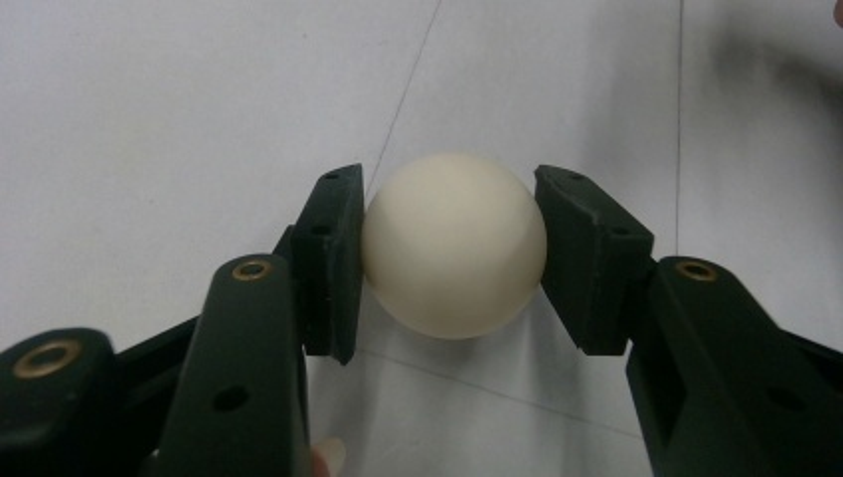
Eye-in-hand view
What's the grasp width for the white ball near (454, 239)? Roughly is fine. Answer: I'd put it at 4 cm.
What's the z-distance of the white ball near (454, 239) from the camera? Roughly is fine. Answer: Maybe 8 cm.
